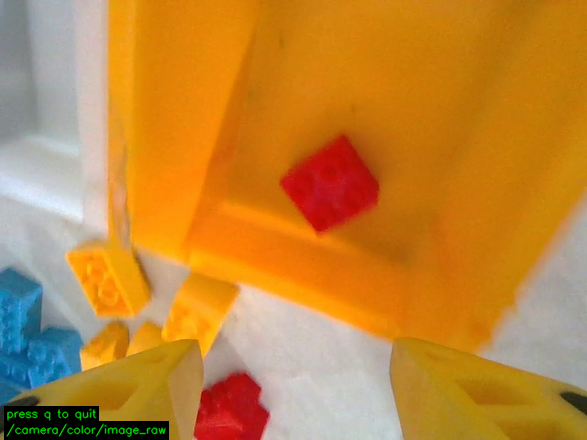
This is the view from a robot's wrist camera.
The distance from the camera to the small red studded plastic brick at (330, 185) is 0.151m.
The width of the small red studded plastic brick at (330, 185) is 0.035m.
